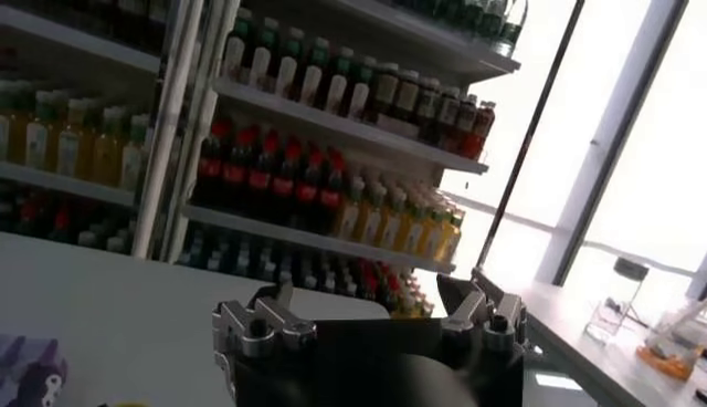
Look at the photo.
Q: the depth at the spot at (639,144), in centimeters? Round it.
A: Looks like 204 cm.
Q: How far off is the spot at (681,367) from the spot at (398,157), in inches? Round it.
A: It comes to 41 in.
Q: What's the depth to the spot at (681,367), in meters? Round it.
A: 0.75 m from the camera.
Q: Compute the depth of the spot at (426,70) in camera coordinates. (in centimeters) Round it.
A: I'd estimate 143 cm.
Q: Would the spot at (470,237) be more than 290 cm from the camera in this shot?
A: no
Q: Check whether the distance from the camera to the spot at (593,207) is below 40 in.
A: no
